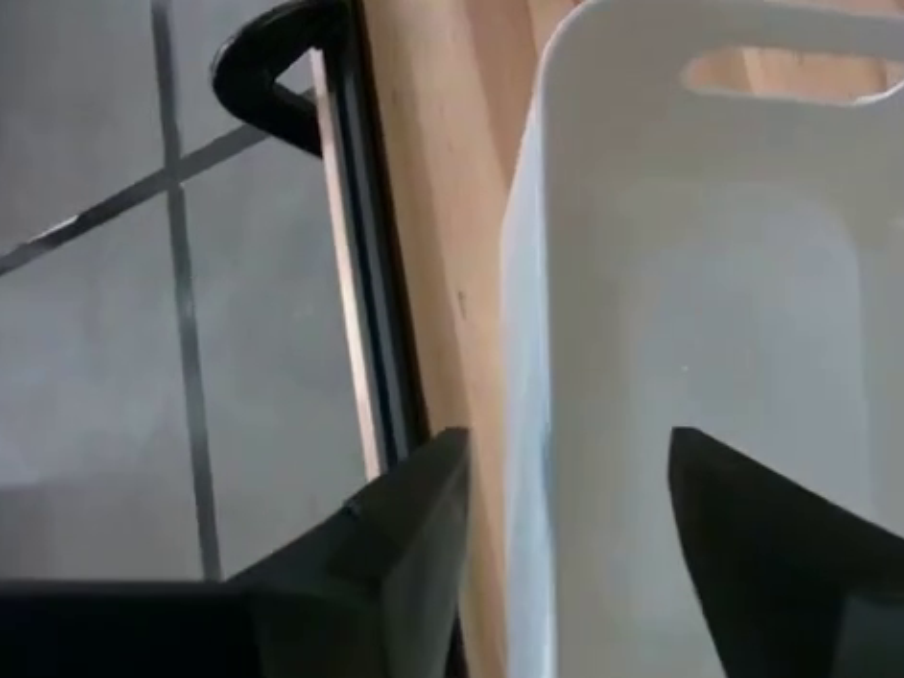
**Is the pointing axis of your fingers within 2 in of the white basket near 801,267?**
no

